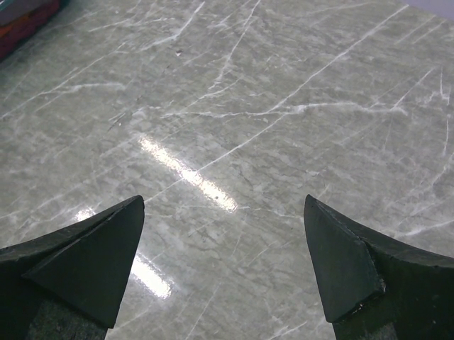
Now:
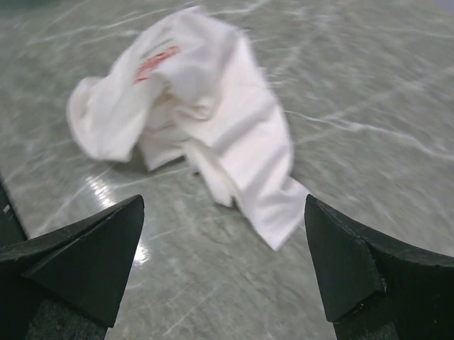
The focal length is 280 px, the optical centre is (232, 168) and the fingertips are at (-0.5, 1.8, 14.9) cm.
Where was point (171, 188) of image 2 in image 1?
[150, 215]
